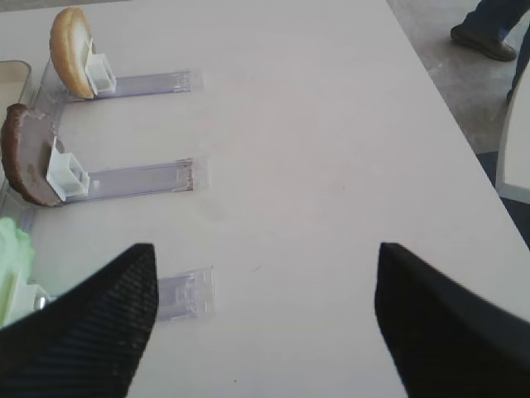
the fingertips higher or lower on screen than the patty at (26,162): Lower.
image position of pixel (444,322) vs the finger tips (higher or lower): Lower.
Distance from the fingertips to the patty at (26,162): 285 millimeters.
